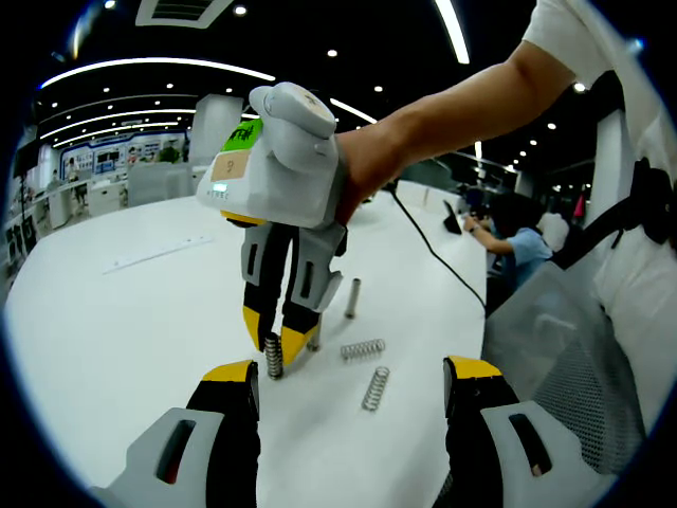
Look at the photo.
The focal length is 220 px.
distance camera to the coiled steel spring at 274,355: 18.0 cm
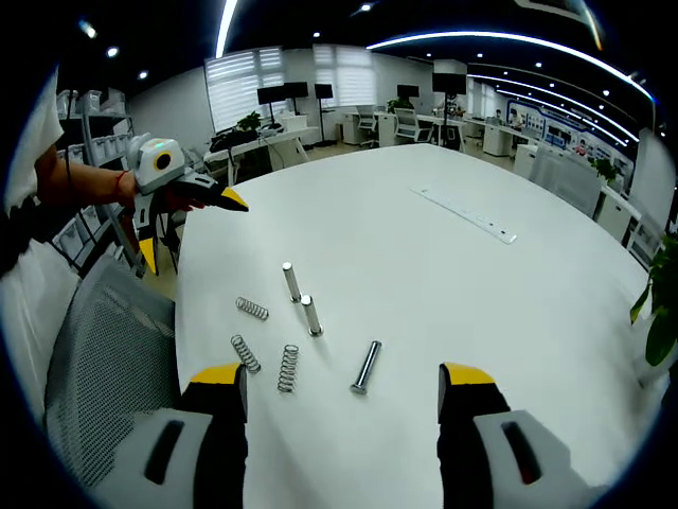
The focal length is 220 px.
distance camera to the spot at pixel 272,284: 31.7 cm
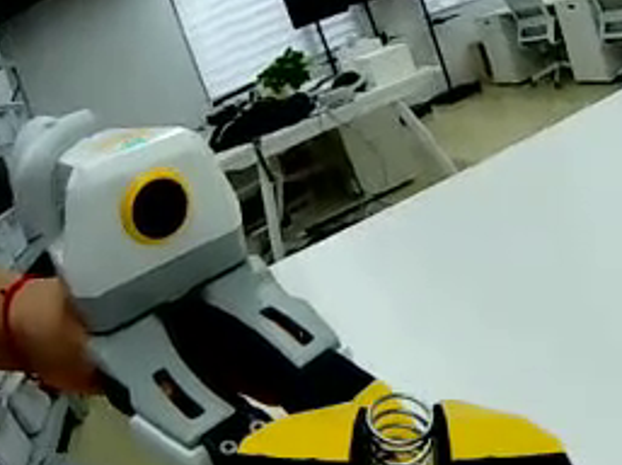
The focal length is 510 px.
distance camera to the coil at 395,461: 10.7 cm
